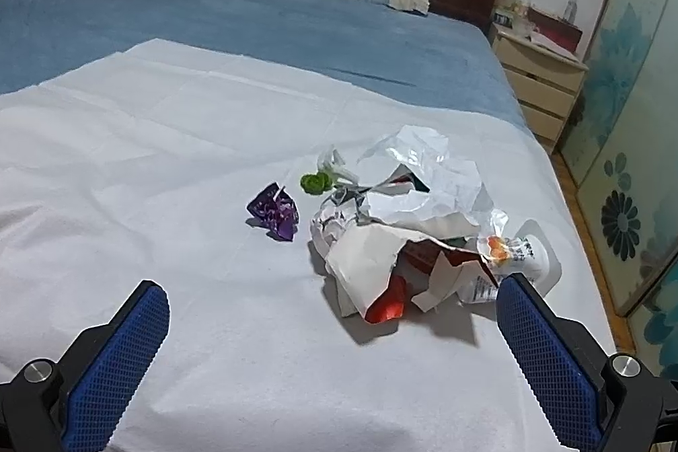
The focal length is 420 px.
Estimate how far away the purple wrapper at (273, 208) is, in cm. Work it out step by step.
Actual size ~ 5.1 cm
Endpoints: (259, 193), (296, 232)
Size in the image = sqrt((296 - 259)**2 + (232 - 193)**2) = 54 px
Depth = focal length * actual size / size in the image = 420 * 5.1 / 54 = 39.7 cm
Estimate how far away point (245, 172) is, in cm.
44.7
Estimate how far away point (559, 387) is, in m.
0.08
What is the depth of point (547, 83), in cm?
187.1
